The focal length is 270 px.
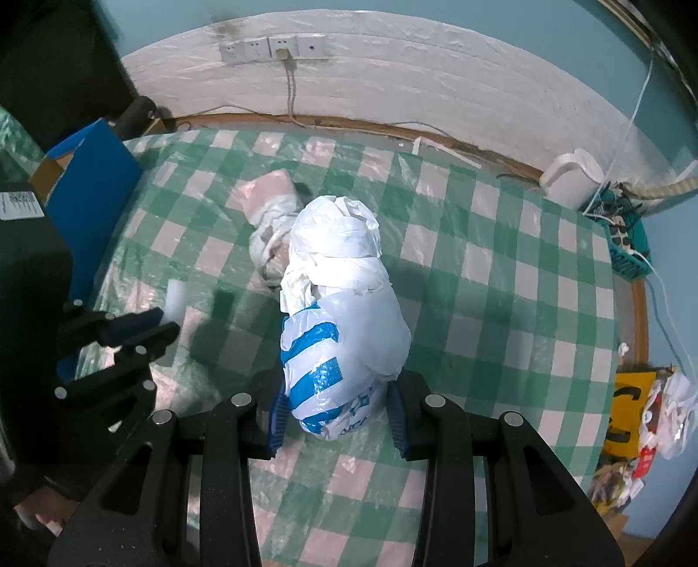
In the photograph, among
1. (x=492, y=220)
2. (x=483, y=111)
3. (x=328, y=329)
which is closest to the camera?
(x=328, y=329)

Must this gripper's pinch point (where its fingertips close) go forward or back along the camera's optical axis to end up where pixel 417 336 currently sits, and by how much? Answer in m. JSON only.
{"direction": "forward", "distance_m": 0.086}

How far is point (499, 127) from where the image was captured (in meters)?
0.599

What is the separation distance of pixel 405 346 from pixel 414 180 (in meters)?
0.201

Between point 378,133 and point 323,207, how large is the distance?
80.7 centimetres

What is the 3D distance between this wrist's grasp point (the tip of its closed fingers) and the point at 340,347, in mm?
51

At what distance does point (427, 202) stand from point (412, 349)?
13.9 centimetres

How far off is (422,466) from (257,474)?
13.4cm

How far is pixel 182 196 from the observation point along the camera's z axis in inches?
9.81

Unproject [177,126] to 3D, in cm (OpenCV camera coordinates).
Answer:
(-67.4, -65.8, 84.6)

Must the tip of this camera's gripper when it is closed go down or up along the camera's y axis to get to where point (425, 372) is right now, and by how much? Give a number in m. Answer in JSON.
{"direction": "down", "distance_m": 0.038}

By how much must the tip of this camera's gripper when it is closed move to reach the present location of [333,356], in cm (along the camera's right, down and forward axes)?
(-0.3, -1.4, -4.9)

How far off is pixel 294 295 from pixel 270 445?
52mm

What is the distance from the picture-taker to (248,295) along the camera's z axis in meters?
0.227

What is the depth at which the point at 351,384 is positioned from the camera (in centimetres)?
7.8

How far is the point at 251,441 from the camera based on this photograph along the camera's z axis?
0.063 metres

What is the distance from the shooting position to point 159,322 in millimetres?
163

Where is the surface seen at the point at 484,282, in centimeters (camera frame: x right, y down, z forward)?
(13.6, 0.0, 22.5)

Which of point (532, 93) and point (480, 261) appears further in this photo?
point (532, 93)

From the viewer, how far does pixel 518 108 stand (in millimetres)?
508

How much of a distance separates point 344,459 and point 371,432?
0.031 m

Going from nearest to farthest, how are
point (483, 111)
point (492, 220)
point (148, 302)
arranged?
point (148, 302)
point (492, 220)
point (483, 111)

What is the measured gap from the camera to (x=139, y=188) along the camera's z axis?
0.886 feet

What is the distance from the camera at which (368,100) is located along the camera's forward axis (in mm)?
670

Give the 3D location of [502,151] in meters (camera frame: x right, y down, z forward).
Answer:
(0.534, -0.422, 0.678)

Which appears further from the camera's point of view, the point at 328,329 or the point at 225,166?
the point at 225,166

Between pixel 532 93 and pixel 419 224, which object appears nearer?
pixel 419 224
